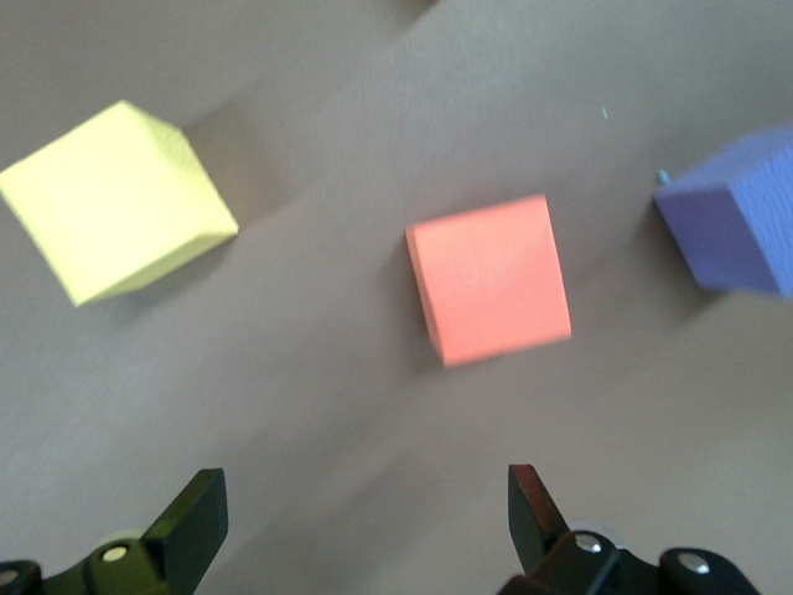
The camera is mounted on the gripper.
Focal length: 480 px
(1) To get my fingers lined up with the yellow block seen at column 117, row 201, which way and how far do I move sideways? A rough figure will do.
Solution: 10 cm to the left, roughly.
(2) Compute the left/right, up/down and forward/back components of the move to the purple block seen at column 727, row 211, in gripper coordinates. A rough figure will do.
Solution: Move the gripper 16 cm to the right, 9 cm up and 6 cm forward.
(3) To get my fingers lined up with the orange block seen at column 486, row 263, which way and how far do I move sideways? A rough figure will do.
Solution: 5 cm to the right, roughly.
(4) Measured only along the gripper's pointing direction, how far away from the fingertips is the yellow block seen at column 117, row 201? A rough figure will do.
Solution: Roughly 4 cm ahead of the tips.
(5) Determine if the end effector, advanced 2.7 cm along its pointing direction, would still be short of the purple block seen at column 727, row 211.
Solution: yes
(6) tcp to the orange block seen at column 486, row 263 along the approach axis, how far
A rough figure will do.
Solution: I'd say 5 cm.
